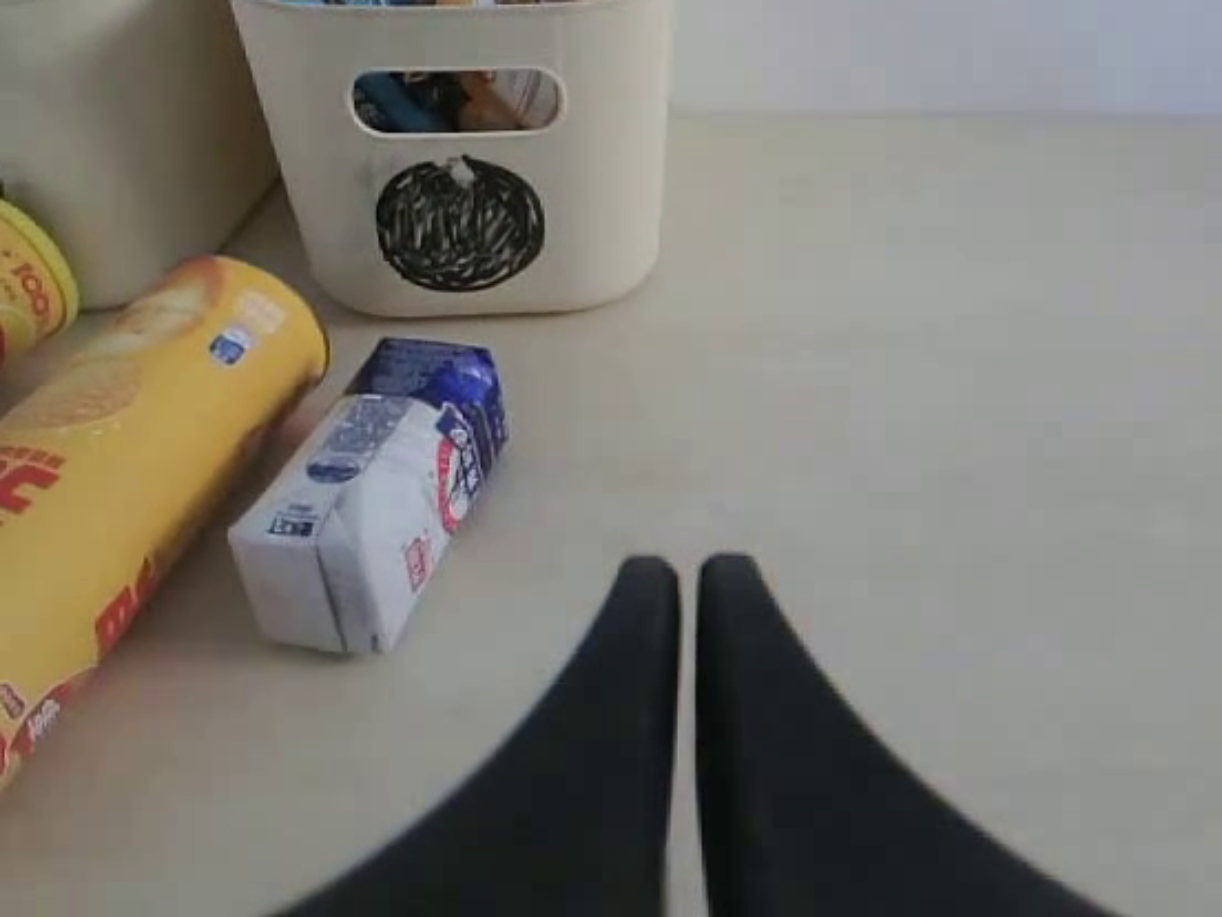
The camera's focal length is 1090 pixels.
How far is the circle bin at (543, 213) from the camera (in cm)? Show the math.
Actual span: about 15.7 cm
Opposite edges: (259, 91), (666, 85)
Span in pixels = sqrt((666 - 259)^2 + (91 - 85)^2) = 407 px
Depth = focal length * actual span / span in pixels = 1090 * 15.7 / 407 = 42.0 cm
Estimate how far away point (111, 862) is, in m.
0.279
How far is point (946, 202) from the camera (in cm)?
58.1
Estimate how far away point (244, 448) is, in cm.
36.5
